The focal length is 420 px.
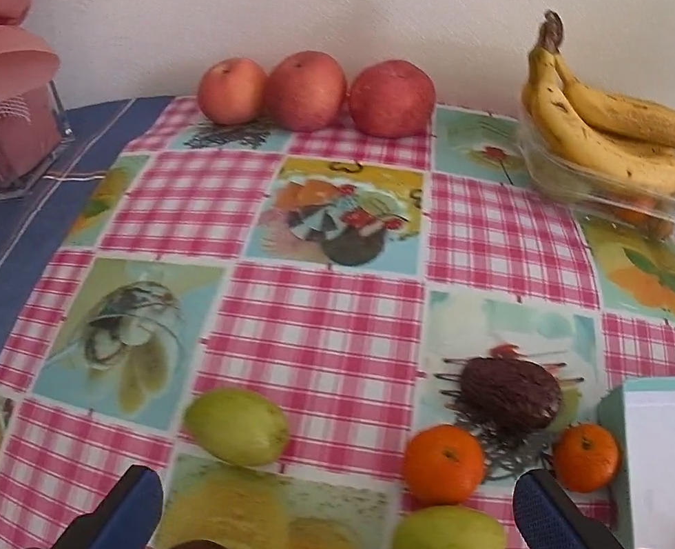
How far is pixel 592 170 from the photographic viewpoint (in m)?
0.259

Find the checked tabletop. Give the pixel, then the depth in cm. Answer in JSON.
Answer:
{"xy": [327, 328], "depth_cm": 24.3}

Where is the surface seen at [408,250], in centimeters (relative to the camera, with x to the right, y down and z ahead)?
(4.7, -1.6, 27.6)

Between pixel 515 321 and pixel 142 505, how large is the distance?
22.5 centimetres

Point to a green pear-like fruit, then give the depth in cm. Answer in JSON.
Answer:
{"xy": [448, 546], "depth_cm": 13.9}

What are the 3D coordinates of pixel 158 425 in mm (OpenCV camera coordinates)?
(-99, 80, 207)

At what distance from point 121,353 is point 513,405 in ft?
0.744

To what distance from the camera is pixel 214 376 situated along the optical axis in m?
0.225

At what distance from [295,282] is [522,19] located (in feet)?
1.102

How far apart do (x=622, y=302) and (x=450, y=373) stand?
143 millimetres

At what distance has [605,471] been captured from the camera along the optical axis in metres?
0.157

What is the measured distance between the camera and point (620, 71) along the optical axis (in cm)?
33.0

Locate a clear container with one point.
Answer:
(638,203)

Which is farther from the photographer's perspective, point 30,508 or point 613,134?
point 613,134

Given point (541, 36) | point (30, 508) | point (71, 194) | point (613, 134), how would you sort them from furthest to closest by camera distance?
point (71, 194)
point (613, 134)
point (541, 36)
point (30, 508)

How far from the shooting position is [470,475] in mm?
163

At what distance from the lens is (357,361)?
0.230m

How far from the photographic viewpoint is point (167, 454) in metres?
0.196

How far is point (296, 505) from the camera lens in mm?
181

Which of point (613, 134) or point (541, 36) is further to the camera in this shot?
point (613, 134)
